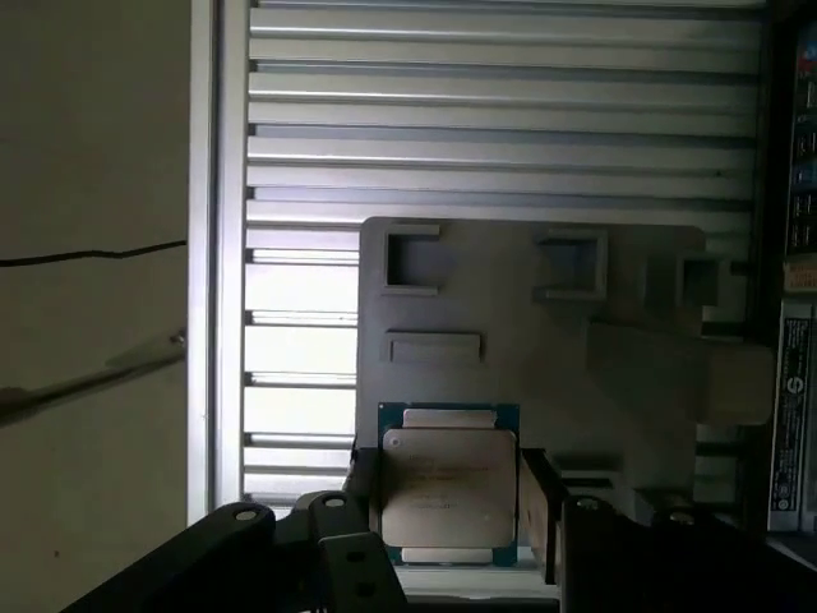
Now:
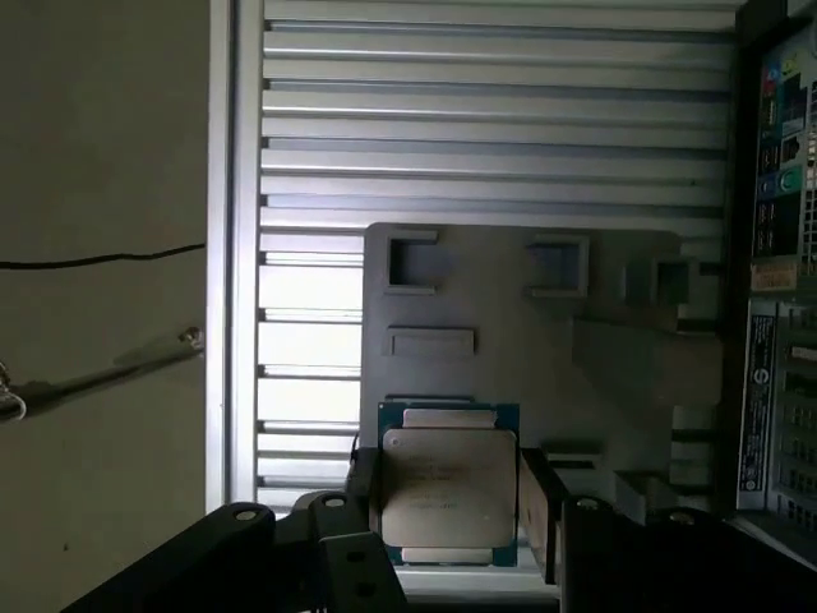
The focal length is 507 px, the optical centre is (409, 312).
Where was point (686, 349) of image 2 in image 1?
[731, 359]
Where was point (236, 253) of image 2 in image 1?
[221, 250]
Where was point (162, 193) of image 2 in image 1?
[156, 191]
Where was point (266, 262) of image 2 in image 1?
[253, 260]
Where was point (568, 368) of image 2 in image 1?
[583, 376]
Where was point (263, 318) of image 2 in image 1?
[250, 321]
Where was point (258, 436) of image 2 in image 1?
[244, 449]
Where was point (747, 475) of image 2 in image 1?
[779, 494]
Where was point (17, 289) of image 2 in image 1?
[6, 290]
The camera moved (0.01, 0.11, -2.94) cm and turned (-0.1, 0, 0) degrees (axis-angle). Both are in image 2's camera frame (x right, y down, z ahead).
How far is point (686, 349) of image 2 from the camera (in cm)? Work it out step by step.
Match in image 1: (731, 359)
Lens distortion: small
With the camera's turn undone = (731, 359) rotated by (0.1, 0, 0) degrees = (731, 358)
Parallax in x = 731 - 686 = 45 px
Pixels from centre = 731 - 409 = 322 px
Depth = (focal length · move right - pixels from centre · move ahead) / parallax = (507 · 0.01 - 322 · (-2.94)) / 45 = (5.07 - (-946.68)) / 45 = 951.75 / 45 = 21.1 cm
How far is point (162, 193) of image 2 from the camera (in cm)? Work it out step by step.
Match in image 1: (156, 191)
Lens distortion: small
With the camera's turn undone = (156, 191) rotated by (0.1, 0, 0) degrees = (156, 190)
Parallax in x = 156 - 162 = -6 px, too small to triangulate
Estimated depth ≈ 116.1 cm
